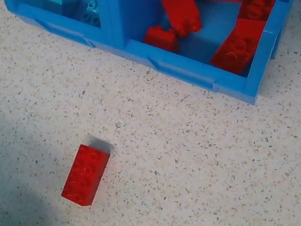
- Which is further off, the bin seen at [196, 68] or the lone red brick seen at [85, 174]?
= lone red brick
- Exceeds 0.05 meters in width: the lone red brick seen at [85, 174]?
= no
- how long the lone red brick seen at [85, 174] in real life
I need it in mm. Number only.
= 64
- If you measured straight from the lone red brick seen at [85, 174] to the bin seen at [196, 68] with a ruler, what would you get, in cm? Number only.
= 16.7
